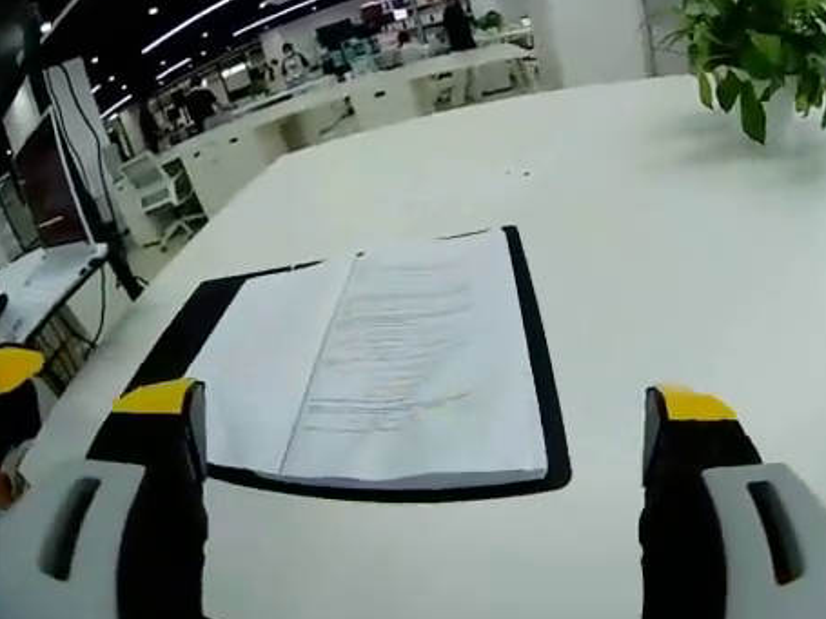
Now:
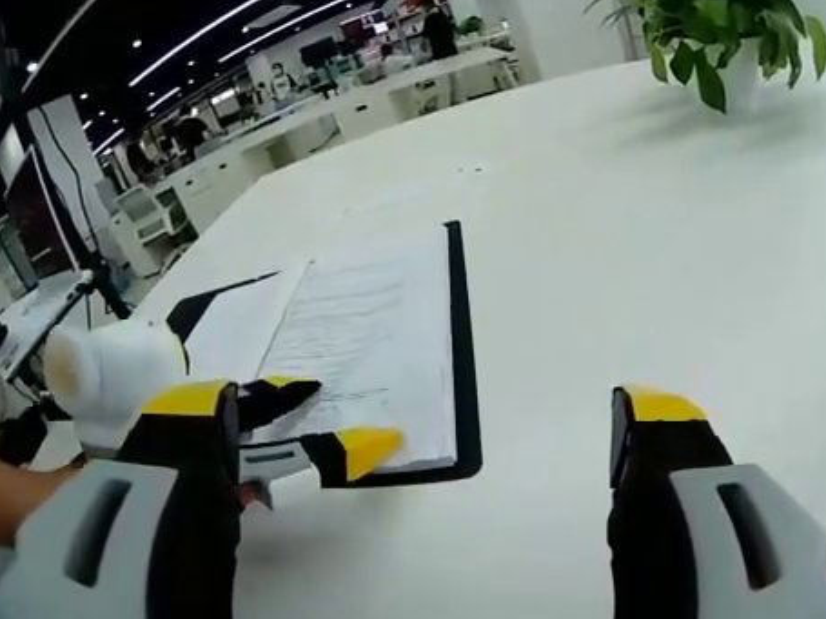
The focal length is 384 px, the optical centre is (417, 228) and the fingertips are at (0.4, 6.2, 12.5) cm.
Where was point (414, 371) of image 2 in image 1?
[494, 381]
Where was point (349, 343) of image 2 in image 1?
[417, 347]
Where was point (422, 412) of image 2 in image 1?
[508, 424]
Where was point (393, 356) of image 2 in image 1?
[467, 364]
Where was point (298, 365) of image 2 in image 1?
[361, 368]
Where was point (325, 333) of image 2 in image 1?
[388, 334]
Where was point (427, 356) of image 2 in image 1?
[506, 366]
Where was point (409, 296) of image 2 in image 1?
[477, 301]
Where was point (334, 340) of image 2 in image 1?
[400, 342]
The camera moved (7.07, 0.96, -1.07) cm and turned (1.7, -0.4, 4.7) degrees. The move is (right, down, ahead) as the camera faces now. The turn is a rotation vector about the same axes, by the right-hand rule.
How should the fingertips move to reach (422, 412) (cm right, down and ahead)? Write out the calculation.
Match in image 1: (508, 424)
Lens distortion: too large to triangulate
Depth ≈ 23.1 cm
Right of the camera ≈ 0.3 cm
Down from the camera ≈ 12.1 cm
Offset = (right, down, depth) − fingertips = (0.3, 12.1, 23.1) − (0.4, 6.2, 12.5) = (-0.1, 5.9, 10.6) cm
Between the fingers? no
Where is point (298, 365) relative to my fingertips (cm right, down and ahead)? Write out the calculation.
Match in image 1: (361, 368)
Lens distortion: too large to triangulate
Depth ≈ 31.5 cm
Right of the camera ≈ -10.6 cm
Down from the camera ≈ 12.3 cm
Offset = (right, down, depth) − fingertips = (-10.6, 12.3, 31.5) − (0.4, 6.2, 12.5) = (-11.0, 6.1, 19.0) cm
Between the fingers? no
